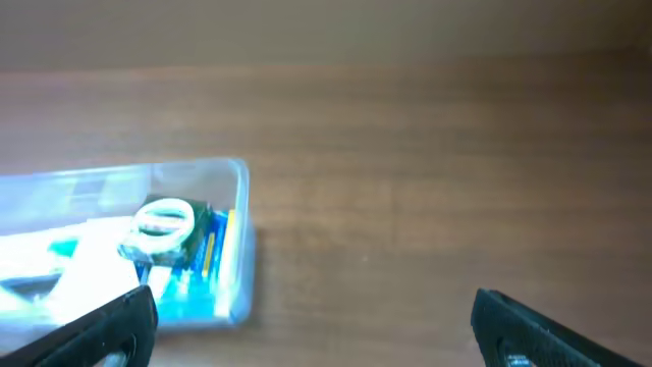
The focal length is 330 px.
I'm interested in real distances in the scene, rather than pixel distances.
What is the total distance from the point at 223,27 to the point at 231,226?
0.392 m

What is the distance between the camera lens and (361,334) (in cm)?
29.9

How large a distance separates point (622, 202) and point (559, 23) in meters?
0.314

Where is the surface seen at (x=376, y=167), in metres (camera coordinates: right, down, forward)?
(0.070, -0.019, 0.432)

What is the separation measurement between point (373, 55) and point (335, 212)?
33.1 centimetres

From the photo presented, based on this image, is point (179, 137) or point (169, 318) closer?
point (169, 318)

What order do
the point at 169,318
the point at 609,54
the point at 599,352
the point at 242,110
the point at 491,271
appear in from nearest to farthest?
the point at 599,352 → the point at 169,318 → the point at 491,271 → the point at 242,110 → the point at 609,54

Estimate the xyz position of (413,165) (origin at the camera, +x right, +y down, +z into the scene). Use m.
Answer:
(0.117, -0.022, 0.432)

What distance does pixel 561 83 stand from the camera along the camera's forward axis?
1.749 feet

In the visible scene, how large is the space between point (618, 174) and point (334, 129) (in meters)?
0.365

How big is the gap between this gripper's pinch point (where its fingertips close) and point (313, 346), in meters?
0.229

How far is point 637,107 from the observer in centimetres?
48.6

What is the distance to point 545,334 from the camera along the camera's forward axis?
6.7cm

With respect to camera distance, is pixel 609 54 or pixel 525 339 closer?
pixel 525 339

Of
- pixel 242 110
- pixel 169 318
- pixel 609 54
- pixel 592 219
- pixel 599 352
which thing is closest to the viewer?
pixel 599 352

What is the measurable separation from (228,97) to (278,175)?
205mm

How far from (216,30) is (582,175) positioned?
1.917ft

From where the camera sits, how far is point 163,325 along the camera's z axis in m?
0.308

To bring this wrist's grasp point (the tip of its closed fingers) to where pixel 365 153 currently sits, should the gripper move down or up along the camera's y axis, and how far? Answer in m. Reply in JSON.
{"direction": "up", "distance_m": 0.074}

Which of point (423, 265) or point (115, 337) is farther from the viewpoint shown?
point (423, 265)

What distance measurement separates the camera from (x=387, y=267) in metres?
0.340

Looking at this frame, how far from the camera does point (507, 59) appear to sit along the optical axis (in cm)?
58.2

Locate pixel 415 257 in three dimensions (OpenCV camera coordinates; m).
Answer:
(0.097, 0.079, 0.346)

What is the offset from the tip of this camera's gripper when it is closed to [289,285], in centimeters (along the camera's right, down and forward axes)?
(-3.3, 6.9, 23.8)

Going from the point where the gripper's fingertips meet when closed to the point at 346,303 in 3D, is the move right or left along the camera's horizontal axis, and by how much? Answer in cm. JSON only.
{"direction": "right", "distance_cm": 2.3}

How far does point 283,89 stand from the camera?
21.98 inches

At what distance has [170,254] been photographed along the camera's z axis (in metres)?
0.294
